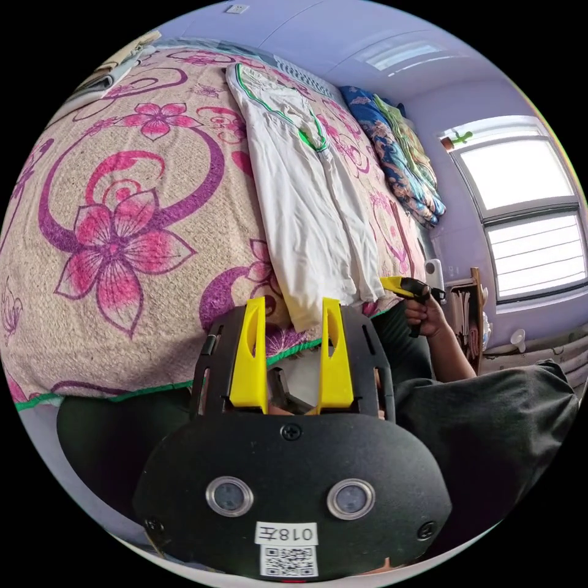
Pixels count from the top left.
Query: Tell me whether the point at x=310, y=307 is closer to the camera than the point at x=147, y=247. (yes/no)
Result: No.
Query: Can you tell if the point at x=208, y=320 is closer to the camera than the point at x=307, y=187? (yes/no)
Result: Yes.
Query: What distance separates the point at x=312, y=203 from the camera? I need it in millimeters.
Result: 299 mm.
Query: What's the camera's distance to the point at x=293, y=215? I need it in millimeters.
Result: 264 mm.
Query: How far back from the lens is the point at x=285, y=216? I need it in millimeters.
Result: 251 mm.
